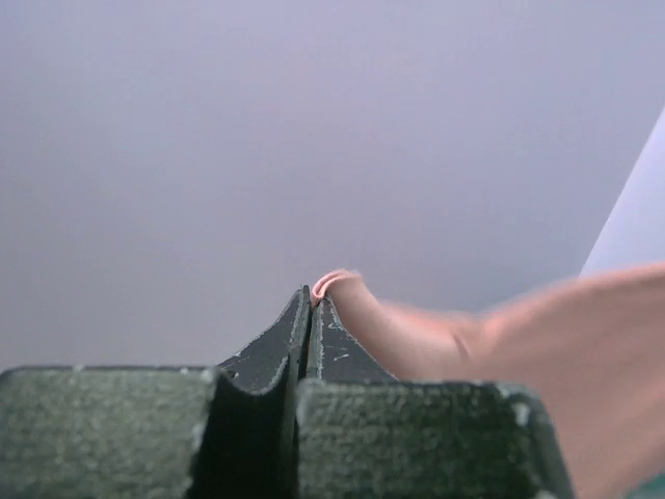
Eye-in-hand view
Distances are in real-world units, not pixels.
How far off is pixel (498, 240) from pixel (433, 49)? Reply in plain English.
=> That's roughly 41.0 cm.
I want to know how far pixel (239, 48) is from pixel (344, 242). Reply in plain English.
=> ~33.5 cm
Which is nearer to the camera, would you say: pixel (344, 242) or pixel (433, 49)? Reply in plain English.
=> Should be pixel (433, 49).
How far would I have to move to get from pixel (60, 123) to pixel (138, 52) in a straight line? Reply in plain English.
=> They're about 12.4 cm apart.
